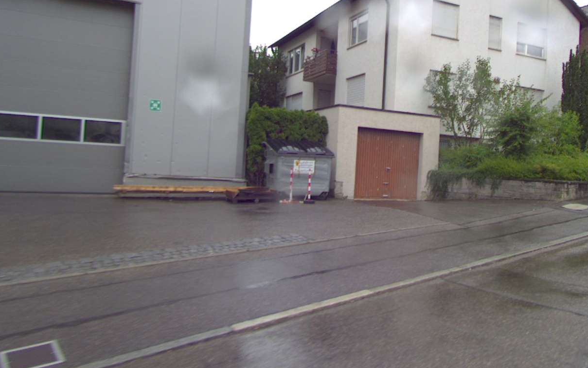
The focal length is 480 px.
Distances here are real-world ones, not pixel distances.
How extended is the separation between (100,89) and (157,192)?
310cm

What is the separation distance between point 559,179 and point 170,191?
403 inches

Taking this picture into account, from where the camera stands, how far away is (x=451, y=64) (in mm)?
18624

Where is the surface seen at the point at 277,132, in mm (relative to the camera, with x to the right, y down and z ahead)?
(-466, -1499, 14444)

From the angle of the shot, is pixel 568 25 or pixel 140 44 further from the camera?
pixel 568 25

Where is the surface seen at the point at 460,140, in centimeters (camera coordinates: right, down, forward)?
(607, -149, 1704)

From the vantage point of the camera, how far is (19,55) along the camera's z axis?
1246 centimetres

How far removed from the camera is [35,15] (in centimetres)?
1257

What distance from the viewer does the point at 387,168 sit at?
49.7 ft

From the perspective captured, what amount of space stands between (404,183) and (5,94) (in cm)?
1132

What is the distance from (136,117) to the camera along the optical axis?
13.1m

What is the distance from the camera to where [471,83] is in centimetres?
1896

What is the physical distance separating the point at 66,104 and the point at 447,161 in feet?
38.3

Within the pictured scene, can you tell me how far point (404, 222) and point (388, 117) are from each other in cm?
647

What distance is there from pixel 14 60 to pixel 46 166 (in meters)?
2.66

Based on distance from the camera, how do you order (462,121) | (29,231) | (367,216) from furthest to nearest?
(462,121), (367,216), (29,231)

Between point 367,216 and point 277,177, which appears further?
point 277,177

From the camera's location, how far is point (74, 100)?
42.7 feet

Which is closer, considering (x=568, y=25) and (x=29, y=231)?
(x=29, y=231)

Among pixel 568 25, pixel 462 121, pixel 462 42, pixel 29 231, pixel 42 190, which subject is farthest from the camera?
pixel 568 25

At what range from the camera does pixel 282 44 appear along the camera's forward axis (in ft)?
99.3

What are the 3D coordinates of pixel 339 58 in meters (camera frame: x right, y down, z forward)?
(2.19, -5.71, 22.42)

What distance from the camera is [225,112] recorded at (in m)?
13.9
